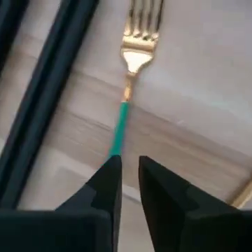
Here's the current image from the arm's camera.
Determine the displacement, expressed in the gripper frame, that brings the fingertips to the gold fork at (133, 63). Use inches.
0.2 inches right, then 1.7 inches up, then 3.4 inches forward
